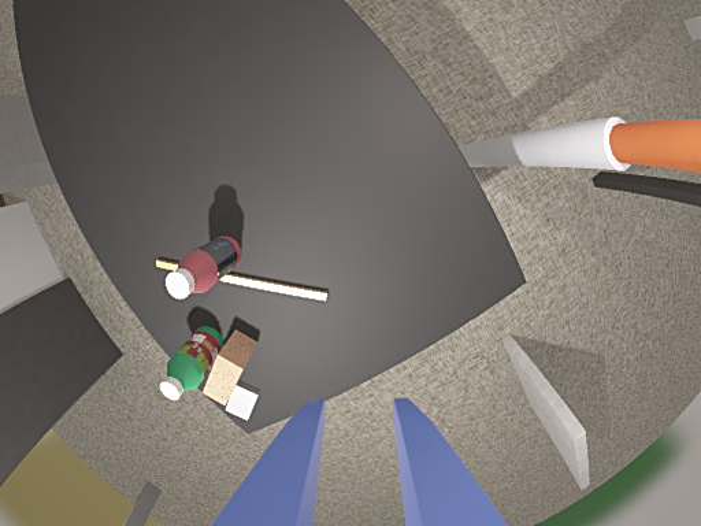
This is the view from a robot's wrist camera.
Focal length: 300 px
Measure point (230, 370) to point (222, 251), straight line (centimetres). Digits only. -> 17
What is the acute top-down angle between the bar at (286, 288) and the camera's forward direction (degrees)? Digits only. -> 85
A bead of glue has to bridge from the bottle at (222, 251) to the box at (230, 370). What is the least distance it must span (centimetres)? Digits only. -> 10
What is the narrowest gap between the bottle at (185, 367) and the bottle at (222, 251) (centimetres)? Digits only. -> 11
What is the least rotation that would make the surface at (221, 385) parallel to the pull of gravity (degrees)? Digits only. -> 90
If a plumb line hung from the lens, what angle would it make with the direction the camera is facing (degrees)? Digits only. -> 17
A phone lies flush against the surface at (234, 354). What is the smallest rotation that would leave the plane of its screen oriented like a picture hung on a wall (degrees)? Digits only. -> 1
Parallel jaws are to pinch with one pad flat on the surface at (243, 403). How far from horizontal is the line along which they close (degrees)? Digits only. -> 90
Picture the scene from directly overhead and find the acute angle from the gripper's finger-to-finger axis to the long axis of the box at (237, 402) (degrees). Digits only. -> 63
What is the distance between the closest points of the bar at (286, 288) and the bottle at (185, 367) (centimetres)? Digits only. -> 9
